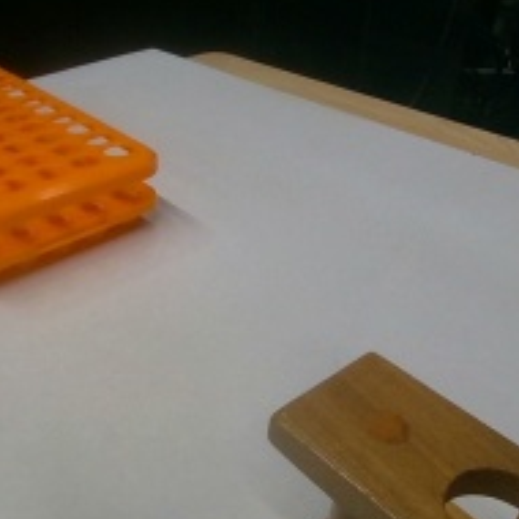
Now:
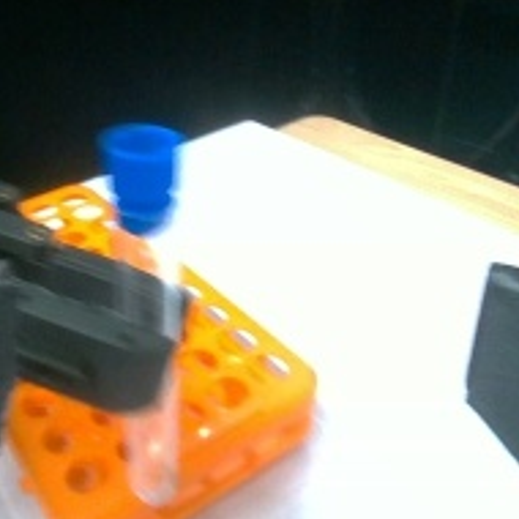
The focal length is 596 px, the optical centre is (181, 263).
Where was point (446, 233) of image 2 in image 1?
[296, 114]
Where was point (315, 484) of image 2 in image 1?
[156, 245]
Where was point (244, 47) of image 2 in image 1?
[171, 27]
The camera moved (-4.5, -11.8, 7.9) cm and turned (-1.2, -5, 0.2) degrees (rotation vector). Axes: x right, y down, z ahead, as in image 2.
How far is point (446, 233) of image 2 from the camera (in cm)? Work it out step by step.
In image 1: (296, 114)
Lens distortion: small
Without the rotation = (296, 114) rotated by (1.2, 5, -0.2) degrees = (351, 97)
Disparity in y = 97 - 233 = -136 px
Pixels from centre = 97 - 263 = -166 px
Depth = (focal length * move down - pixels from centre * move ahead) / disparity = (596 * (-11.8) - (-166) * 7.9) / (-136) = (-7032.8 - (-1311.4)) / (-136) = -5721.4 / (-136) = 42.1 cm
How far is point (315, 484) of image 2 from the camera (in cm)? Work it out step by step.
In image 1: (156, 245)
Lens distortion: small
Without the rotation = (156, 245) rotated by (1.2, 5, -0.2) degrees = (208, 232)
Disparity in y = 232 - 484 = -252 px
Pixels from centre = 232 - 263 = -31 px
Depth = (focal length * move down - pixels from centre * move ahead) / disparity = (596 * (-11.8) - (-31) * 7.9) / (-252) = (-7032.8 - (-244.9)) / (-252) = -6787.9 / (-252) = 26.9 cm
